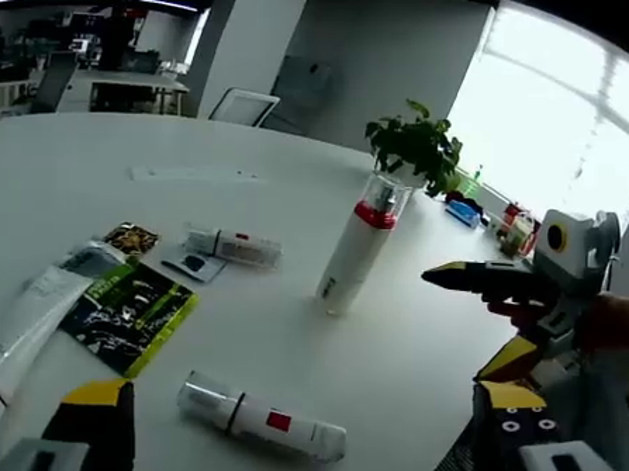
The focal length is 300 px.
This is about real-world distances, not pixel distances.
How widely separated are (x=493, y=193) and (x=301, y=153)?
6.021 feet

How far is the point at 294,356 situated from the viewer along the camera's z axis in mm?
265

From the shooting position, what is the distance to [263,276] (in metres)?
0.36

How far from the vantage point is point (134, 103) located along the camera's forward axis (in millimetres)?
2675

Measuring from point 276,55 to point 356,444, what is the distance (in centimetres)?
320.7

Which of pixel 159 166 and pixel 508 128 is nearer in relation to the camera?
pixel 159 166

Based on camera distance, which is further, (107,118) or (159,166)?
(107,118)

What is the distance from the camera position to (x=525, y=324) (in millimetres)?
235

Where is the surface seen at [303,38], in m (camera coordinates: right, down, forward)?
(-0.126, -2.610, 3.299)

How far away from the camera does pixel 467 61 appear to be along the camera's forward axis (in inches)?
81.24

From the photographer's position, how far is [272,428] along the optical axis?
0.543 feet

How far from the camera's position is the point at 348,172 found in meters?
1.02

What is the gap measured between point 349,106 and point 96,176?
116.45 inches

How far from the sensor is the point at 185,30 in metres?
4.47

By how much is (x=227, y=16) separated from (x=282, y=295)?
2861mm

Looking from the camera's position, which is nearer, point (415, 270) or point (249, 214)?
point (249, 214)

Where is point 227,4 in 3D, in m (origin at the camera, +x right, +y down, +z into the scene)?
(-0.798, -2.222, 2.105)

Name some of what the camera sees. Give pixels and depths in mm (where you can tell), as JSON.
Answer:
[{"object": "long white tube", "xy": [16, 339]}, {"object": "smaller bottle", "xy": [231, 246], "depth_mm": 345}, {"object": "round white table", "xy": [61, 170], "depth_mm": 378}, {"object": "green sachet", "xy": [131, 315], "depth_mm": 223}]
